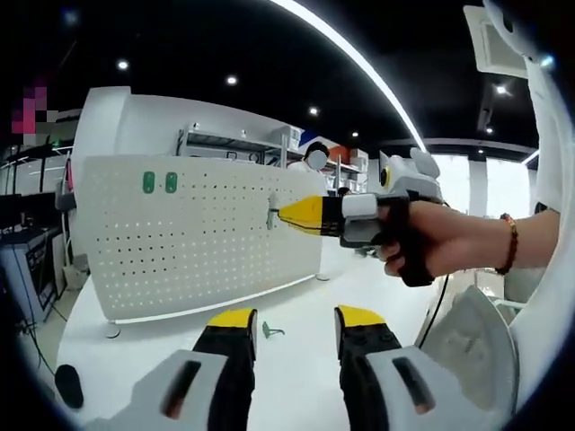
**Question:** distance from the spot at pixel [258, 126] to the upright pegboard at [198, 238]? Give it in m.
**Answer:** I'd say 3.250 meters.

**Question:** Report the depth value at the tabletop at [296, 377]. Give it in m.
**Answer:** Looks like 0.236 meters.

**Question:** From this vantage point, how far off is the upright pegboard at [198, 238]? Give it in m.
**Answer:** Roughly 0.391 meters.

